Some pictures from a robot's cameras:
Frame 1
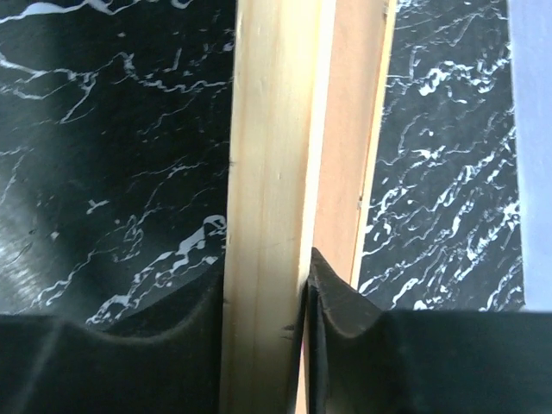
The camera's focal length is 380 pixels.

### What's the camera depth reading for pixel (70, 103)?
About 10.3 inches.

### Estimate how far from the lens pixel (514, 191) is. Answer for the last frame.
About 24.3 inches.

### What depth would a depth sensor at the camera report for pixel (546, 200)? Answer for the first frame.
About 23.9 inches.

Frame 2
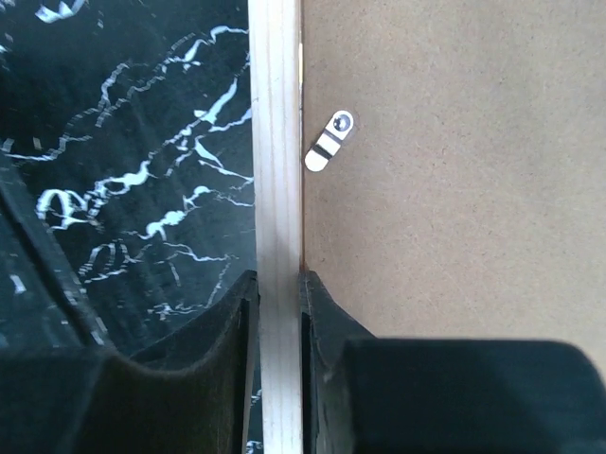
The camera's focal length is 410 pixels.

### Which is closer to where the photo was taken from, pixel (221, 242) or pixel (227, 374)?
Pixel (227, 374).

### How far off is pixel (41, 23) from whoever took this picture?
About 9.5 inches.

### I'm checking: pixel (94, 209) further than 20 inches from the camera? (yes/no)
No.

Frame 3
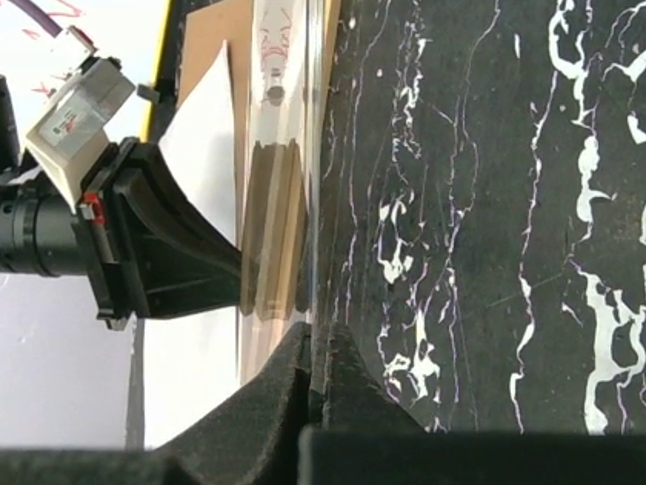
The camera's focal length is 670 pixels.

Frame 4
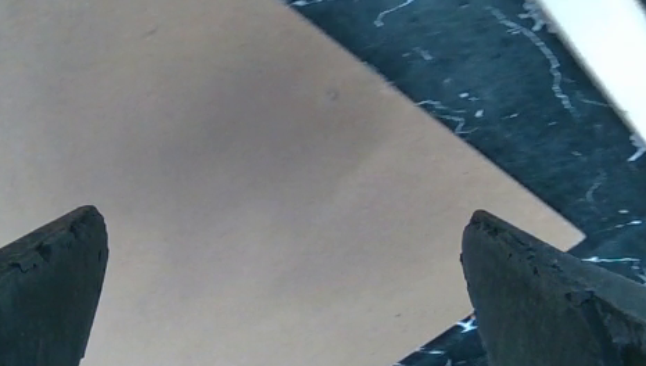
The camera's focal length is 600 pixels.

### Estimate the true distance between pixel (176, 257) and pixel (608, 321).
About 6.2 inches.

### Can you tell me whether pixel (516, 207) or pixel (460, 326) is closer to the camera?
Pixel (516, 207).

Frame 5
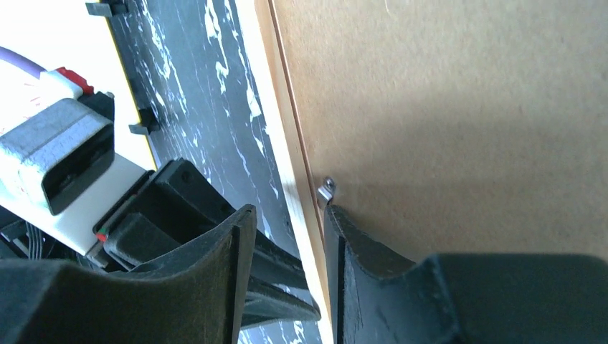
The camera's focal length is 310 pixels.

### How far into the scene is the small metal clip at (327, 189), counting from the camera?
About 5.9 inches.

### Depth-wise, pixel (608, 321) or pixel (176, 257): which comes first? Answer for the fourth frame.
Pixel (608, 321).

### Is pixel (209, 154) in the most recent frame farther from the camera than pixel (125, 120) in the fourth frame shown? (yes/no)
Yes.

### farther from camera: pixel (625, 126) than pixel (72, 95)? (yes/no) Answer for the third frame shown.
No.

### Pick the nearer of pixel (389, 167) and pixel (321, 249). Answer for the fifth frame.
Pixel (389, 167).

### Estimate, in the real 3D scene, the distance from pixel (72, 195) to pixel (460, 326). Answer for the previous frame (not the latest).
About 6.5 inches.

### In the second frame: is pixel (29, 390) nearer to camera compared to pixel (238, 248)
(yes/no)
Yes.

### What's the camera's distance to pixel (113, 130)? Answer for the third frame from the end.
About 29.2 inches.

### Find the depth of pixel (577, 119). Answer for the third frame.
About 8.9 inches.

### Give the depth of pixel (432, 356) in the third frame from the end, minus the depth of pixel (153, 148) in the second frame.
1.6 inches.

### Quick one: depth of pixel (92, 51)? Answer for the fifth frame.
About 15.1 inches.

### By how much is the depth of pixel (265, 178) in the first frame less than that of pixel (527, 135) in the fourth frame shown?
4.0 inches.

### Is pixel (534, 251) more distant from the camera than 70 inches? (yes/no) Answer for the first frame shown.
No.

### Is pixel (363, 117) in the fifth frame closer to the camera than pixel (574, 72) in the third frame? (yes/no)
Yes.

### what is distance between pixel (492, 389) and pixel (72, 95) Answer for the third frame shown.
About 9.6 inches.

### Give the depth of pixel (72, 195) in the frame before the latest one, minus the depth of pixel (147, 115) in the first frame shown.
-3.9 inches.

